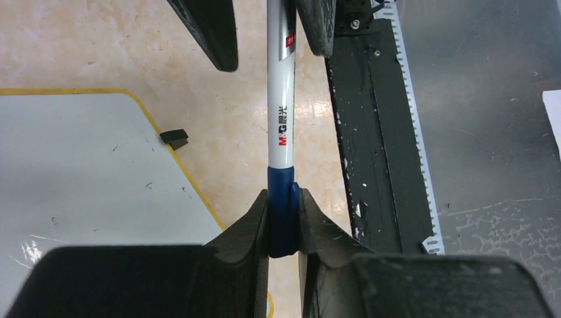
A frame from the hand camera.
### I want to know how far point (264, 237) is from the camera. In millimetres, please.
106 mm

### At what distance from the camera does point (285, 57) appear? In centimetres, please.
10.2 cm

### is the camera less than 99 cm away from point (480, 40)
yes

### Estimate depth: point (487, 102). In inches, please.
18.0 in

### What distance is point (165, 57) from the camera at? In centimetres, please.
36.5 cm

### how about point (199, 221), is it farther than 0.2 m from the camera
yes

